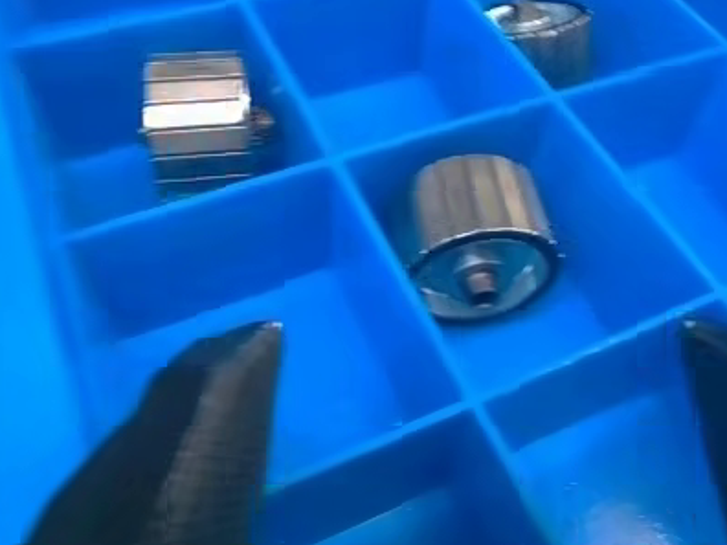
Q: Determine whether point (x=129, y=232) is located at a distance greater than 8cm from the camera. Yes or no?
A: yes
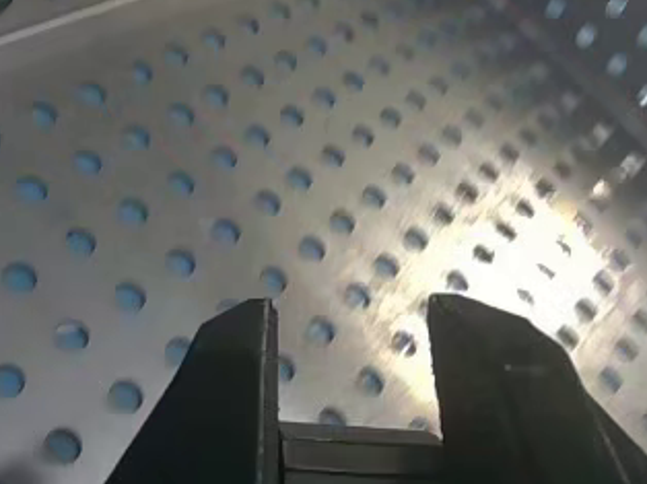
Q: Determine whether point (x=516, y=478) is located at a distance greater than 17cm from the camera. Yes or no?
A: no
